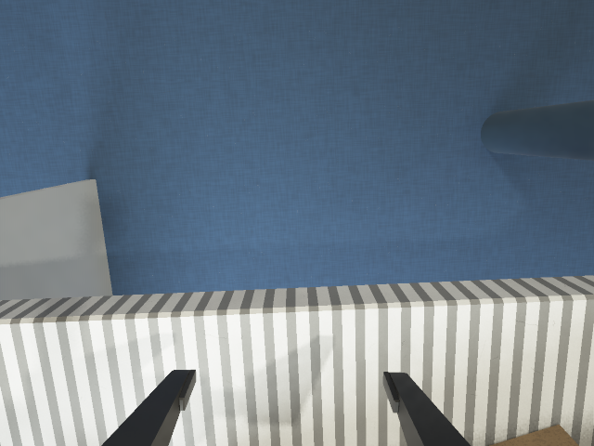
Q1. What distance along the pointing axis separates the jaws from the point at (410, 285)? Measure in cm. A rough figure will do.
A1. 8 cm

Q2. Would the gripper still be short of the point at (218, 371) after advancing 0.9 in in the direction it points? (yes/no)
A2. Yes

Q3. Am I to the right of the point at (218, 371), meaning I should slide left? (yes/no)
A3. Yes

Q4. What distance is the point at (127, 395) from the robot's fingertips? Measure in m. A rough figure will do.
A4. 0.11 m

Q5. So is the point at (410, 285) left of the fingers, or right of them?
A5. Right

